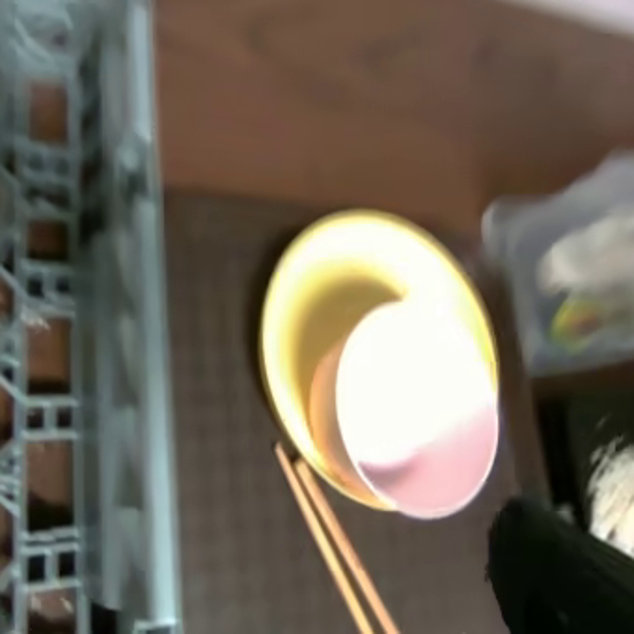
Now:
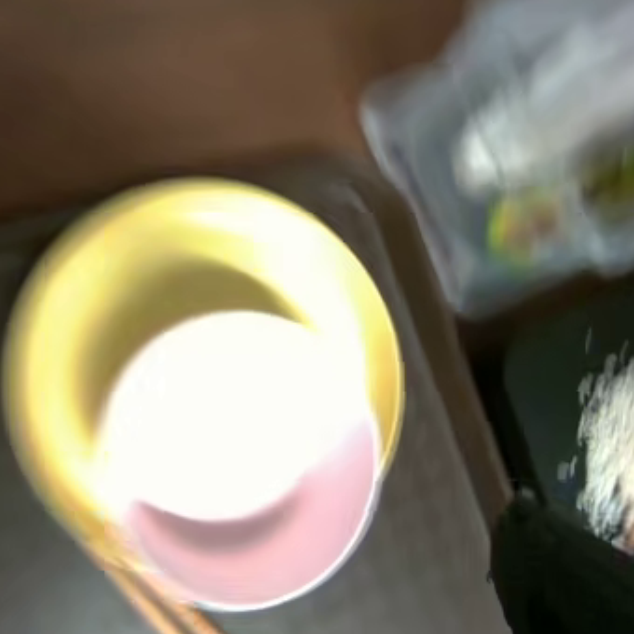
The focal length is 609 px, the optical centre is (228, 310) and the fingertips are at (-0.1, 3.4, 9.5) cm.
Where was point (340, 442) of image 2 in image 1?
[465, 421]
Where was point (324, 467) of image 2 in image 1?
[451, 434]
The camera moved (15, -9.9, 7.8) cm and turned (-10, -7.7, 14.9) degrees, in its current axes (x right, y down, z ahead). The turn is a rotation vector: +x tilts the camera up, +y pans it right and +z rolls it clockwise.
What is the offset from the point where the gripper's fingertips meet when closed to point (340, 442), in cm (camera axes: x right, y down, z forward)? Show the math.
Same point in image 1: (465, 421)
Lens distortion: small
Without the rotation = (465, 421) rotated by (10, 7.7, -14.9) degrees = (570, 239)
Disparity in x = 570 − 340 = 230 px
Pixels from centre = 570 − 228 = 342 px
Depth = (focal length × move right − pixels from centre × move ahead) / disparity = (609 × 15 − 342 × 7.8) / 230 = (9135 − 2667.6) / 230 = 6467.4 / 230 = 28.1 cm
Right of the camera = (x − centre x) × depth / focal length = (340 − 228) × 28.1 / 609 = 5.2 cm
Down from the camera = (y − centre y) × depth / focal length = (442 − 310) × 28.1 / 609 = 6.1 cm
From the fingertips = (right, down, depth) − fingertips = (5.2, 6.1, 28.1) − (-0.1, 3.4, 9.5) = (5.3, 2.7, 18.6) cm
Would the fingertips close on that exact spot? no
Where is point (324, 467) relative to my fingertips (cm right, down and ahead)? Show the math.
Same point in image 1: (451, 434)
Lens distortion: small
Without the rotation = (451, 434) rotated by (10, 7.7, -14.9) degrees = (557, 256)
Disparity in x = 557 − 324 = 233 px
Pixels from centre = 557 − 228 = 329 px
Depth = (focal length × move right − pixels from centre × move ahead) / disparity = (609 × 15 − 329 × 7.8) / 233 = (9135 − 2566.2) / 233 = 6568.8 / 233 = 28.2 cm
Right of the camera = (x − centre x) × depth / focal length = (324 − 228) × 28.2 / 609 = 4.4 cm
Down from the camera = (y − centre y) × depth / focal length = (467 − 310) × 28.2 / 609 = 7.3 cm
From the fingertips = (right, down, depth) − fingertips = (4.4, 7.3, 28.2) − (-0.1, 3.4, 9.5) = (4.5, 3.9, 18.7) cm
Would the fingertips close on that exact spot? no
